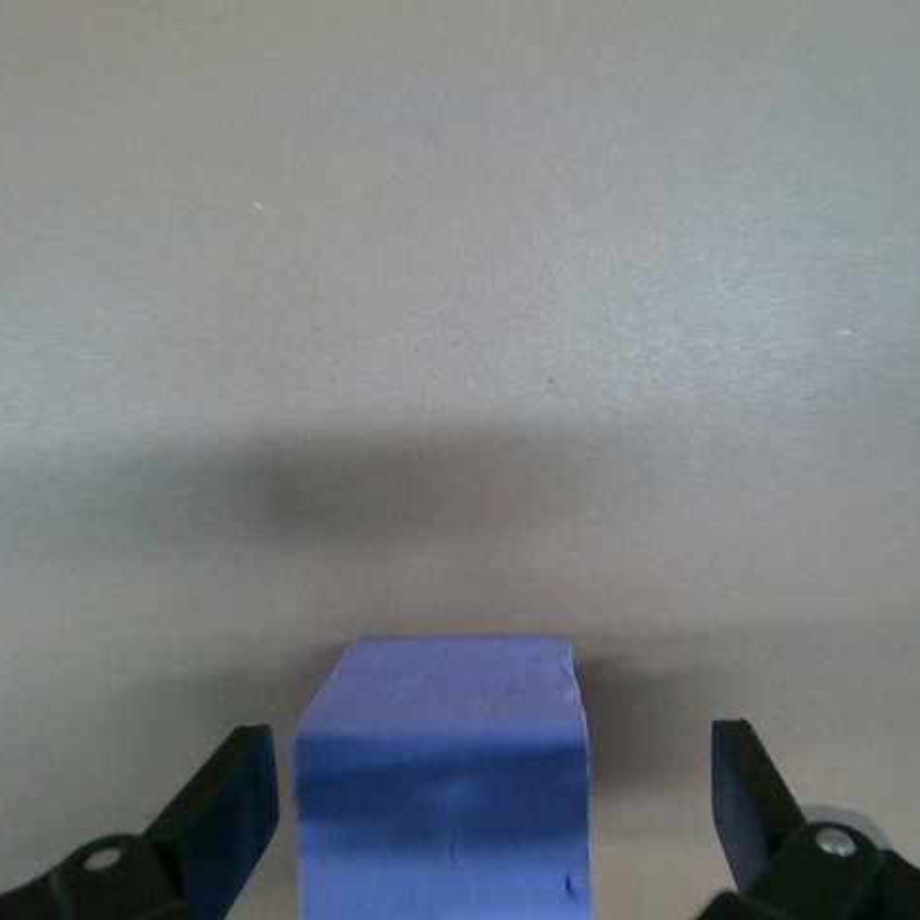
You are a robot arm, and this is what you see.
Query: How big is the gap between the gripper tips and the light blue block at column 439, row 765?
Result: 0.9 inches
